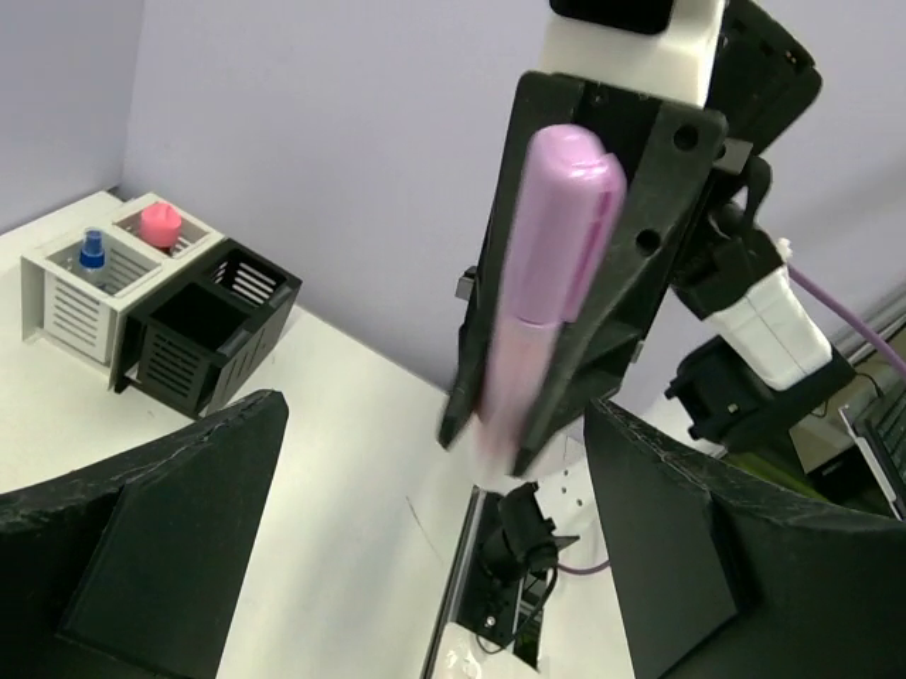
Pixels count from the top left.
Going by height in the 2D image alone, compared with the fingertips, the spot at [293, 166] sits higher.
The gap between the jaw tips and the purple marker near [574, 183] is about 0.070 m.
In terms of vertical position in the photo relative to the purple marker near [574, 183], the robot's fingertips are further down.
